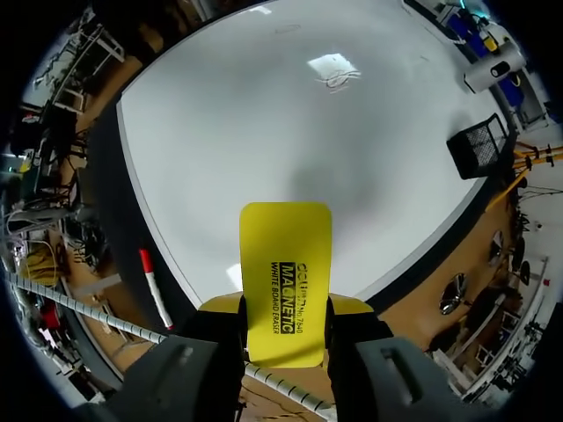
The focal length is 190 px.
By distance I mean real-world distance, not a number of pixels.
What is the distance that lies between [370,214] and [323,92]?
17.2cm

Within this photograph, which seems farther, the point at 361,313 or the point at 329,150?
the point at 329,150

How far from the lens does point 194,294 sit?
0.224 meters

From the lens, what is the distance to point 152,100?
21.8cm

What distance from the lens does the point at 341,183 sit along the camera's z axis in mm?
209

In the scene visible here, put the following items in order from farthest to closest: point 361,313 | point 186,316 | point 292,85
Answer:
point 186,316, point 292,85, point 361,313

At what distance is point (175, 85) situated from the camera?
216 millimetres

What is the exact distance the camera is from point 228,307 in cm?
7.9

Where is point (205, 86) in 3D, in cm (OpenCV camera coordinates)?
(-12.3, -19.7, 21.3)

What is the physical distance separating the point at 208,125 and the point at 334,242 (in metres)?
0.225

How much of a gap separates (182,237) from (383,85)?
365 mm

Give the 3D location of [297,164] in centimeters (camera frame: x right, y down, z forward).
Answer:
(1.3, -5.9, 21.1)

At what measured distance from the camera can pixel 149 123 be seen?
0.720 ft

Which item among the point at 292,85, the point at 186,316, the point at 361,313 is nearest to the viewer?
the point at 361,313

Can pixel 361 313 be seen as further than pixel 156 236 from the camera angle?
No

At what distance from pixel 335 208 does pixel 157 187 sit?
246 millimetres

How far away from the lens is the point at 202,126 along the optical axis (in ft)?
0.706

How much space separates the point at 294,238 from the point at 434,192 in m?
0.240

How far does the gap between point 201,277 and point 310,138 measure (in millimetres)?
227

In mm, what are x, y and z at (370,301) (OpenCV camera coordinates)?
(116, 119, 216)

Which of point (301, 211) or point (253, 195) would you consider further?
point (253, 195)

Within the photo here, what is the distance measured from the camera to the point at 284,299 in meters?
0.087

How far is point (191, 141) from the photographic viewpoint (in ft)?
0.711
